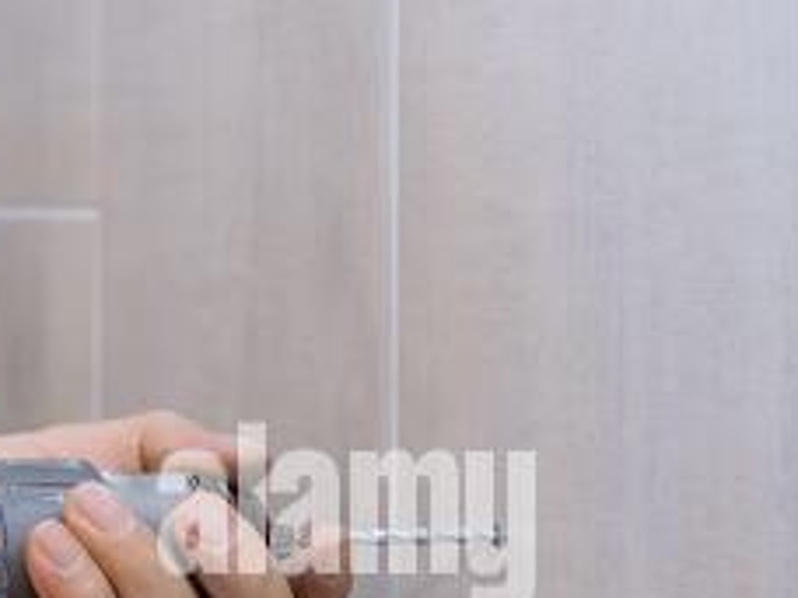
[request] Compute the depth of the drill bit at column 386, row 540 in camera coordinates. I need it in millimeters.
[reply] It's about 932 millimeters away.
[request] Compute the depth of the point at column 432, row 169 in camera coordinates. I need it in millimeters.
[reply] It's about 948 millimeters away.
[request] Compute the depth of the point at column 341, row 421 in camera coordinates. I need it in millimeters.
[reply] It's about 1010 millimeters away.
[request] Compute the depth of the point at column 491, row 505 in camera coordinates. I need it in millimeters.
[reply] It's about 924 millimeters away.
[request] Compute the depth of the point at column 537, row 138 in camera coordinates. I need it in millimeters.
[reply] It's about 898 millimeters away.
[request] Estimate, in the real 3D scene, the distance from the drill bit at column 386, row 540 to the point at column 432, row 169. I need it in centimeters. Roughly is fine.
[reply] Approximately 12 centimeters.
